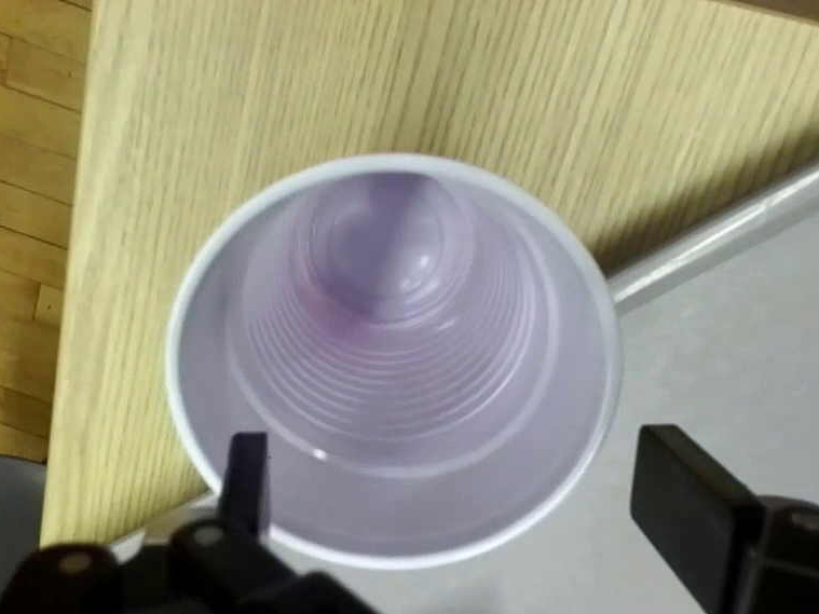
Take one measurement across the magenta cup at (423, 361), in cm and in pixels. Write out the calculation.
Real size ≈ 9.2 cm
Edges: (166, 361), (619, 361)
Size in the image = 619 - 166 = 453 px
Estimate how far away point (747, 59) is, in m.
0.237
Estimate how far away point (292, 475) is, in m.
0.195
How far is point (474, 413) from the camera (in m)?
0.209
